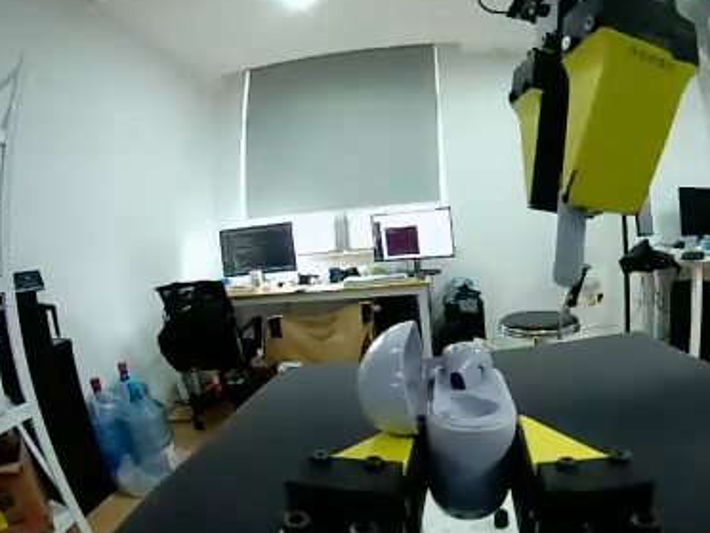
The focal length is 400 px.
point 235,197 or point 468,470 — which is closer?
point 468,470

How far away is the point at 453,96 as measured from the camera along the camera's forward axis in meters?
2.761

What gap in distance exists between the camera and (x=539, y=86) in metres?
0.096

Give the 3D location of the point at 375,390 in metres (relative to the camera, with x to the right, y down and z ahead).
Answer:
(0.004, 0.032, 0.101)

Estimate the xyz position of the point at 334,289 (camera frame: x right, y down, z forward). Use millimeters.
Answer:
(-118, 131, 2341)

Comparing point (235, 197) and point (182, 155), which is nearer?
point (182, 155)

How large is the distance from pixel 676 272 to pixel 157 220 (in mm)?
3550

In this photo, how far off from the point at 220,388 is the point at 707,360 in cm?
294.1

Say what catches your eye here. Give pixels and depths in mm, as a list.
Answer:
- earbud case (468, 440): 91 mm

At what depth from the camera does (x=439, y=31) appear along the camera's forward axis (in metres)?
2.569

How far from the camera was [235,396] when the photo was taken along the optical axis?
7.224ft

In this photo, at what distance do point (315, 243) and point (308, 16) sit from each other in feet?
5.360

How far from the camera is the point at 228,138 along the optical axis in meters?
3.151

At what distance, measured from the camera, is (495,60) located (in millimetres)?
2679

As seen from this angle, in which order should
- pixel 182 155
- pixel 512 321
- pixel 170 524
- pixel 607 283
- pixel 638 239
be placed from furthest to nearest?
pixel 182 155, pixel 607 283, pixel 638 239, pixel 512 321, pixel 170 524

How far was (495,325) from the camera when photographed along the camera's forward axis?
2.750 meters

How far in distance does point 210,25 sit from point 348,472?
2.960 metres

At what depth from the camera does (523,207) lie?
2.690m
